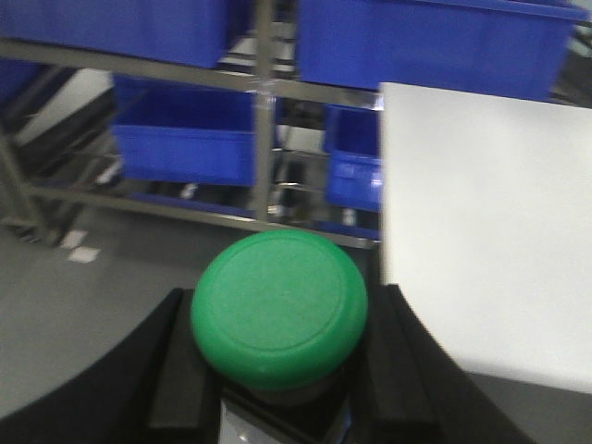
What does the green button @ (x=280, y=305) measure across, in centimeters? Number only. 3.6
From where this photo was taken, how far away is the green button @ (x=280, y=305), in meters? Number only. 0.093
